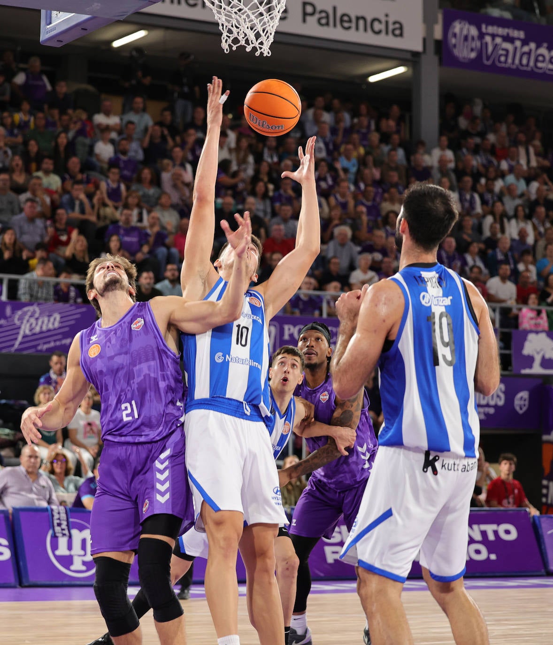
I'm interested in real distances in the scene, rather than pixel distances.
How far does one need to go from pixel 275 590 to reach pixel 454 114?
1913cm

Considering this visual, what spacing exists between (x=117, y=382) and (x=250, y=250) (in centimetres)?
111

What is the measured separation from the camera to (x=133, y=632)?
4.79 m

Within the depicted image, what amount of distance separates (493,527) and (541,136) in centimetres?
1569

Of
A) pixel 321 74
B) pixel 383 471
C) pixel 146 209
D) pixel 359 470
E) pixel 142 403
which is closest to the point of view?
pixel 383 471

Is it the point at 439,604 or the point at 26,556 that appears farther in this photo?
the point at 26,556

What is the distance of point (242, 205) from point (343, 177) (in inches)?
102

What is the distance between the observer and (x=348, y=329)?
14.2ft

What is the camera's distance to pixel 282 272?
552 cm

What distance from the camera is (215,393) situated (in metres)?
4.95

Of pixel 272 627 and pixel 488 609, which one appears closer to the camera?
pixel 272 627

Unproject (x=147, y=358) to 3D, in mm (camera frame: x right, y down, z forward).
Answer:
(-720, 201, 5008)

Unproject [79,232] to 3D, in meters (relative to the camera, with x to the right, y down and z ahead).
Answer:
(-3.25, -1.48, 14.79)

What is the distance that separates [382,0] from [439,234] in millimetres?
16036

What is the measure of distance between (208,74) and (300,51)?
8.28ft

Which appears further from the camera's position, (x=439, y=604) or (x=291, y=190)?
(x=291, y=190)

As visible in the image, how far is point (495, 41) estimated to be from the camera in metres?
20.4

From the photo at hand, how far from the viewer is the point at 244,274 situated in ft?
15.8

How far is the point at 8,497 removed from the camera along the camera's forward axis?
34.2ft

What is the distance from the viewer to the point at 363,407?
7.18m

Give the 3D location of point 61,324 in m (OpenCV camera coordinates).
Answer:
(-3.12, 0.03, 13.01)

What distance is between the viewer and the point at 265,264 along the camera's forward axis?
15.7m

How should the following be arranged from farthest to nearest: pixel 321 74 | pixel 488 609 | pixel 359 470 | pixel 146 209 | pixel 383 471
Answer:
pixel 321 74 > pixel 146 209 > pixel 488 609 > pixel 359 470 > pixel 383 471
